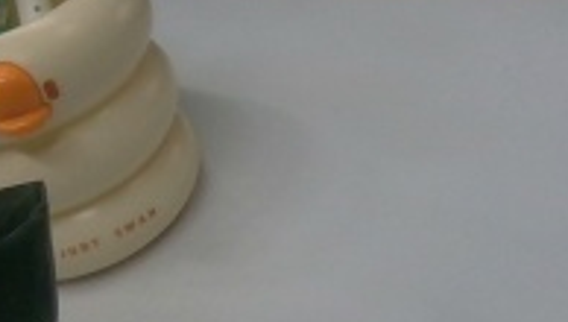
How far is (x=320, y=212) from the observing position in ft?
0.822

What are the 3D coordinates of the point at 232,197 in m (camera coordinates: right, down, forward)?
(-0.021, 0.015, 0.266)

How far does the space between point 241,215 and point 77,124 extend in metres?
0.078

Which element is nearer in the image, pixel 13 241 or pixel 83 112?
pixel 13 241

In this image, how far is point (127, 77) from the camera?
217 mm

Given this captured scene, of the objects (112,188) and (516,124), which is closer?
(112,188)

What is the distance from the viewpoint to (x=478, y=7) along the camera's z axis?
1.157ft

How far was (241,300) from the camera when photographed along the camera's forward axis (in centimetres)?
22.4

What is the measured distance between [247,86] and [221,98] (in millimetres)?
15

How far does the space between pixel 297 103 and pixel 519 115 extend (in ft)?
0.337

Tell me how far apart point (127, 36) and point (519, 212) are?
0.496ft

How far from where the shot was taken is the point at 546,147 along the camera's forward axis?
25.4 centimetres

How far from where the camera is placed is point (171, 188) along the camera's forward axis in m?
0.244

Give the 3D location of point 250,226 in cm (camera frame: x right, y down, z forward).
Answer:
(-1.3, 2.6, 25.1)

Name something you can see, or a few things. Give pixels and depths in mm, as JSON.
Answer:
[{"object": "duck-shaped holder", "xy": [30, 115], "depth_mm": 191}]

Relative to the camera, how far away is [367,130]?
28.4cm

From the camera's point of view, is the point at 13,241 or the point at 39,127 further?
the point at 39,127

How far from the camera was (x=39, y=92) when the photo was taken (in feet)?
0.624
